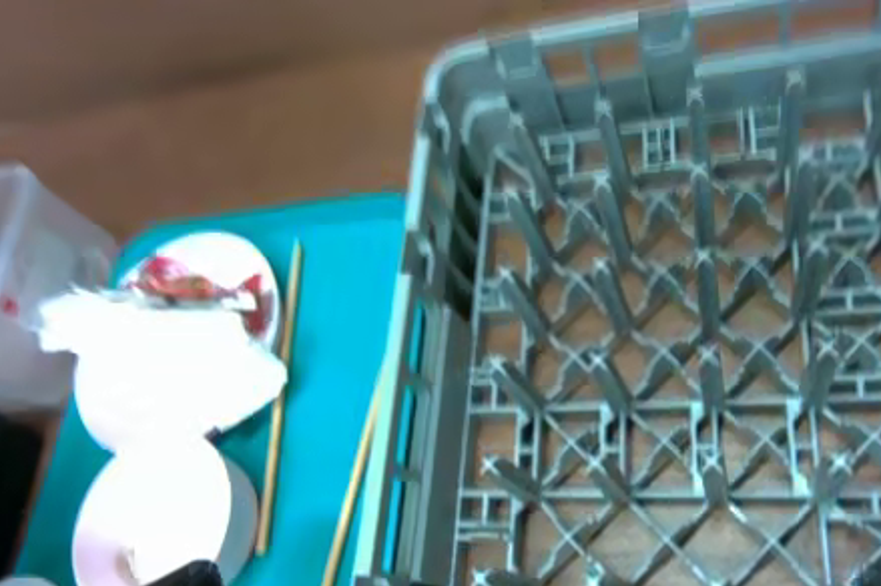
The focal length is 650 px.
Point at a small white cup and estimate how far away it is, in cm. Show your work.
Pixel: (169, 504)
Opposite edges: (75, 533), (256, 497)
Size in the image = sqrt((256 - 75)^2 + (533 - 497)^2) = 185 px
Real size: about 12.1 cm
Depth = focal length * real size / size in the image = 650 * 12.1 / 185 = 42.5 cm
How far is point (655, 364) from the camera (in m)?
0.38
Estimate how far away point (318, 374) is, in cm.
47.3
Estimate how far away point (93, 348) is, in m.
0.51
